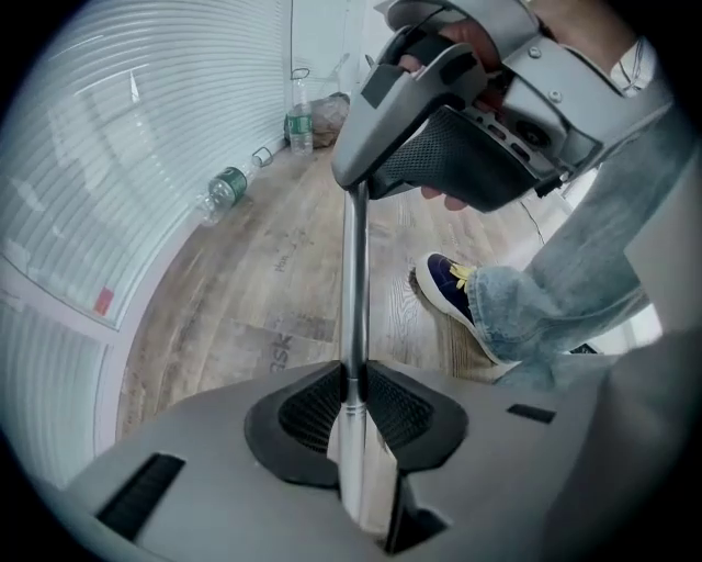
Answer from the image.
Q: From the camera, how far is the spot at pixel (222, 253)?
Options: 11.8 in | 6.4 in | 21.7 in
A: 11.8 in
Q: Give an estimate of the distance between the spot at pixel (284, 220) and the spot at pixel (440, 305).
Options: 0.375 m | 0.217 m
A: 0.375 m
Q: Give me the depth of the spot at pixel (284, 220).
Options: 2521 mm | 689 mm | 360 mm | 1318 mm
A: 360 mm
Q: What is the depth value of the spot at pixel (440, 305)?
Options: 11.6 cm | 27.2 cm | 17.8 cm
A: 27.2 cm
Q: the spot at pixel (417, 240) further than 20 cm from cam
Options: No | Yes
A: Yes
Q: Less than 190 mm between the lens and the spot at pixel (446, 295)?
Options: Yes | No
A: No
